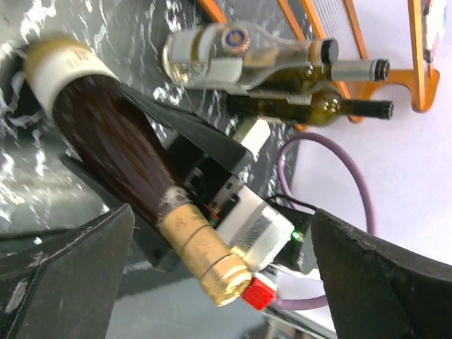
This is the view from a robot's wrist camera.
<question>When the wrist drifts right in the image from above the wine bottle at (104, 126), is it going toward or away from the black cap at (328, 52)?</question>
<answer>Toward.</answer>
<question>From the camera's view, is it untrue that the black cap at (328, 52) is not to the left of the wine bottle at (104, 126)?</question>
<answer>No.</answer>
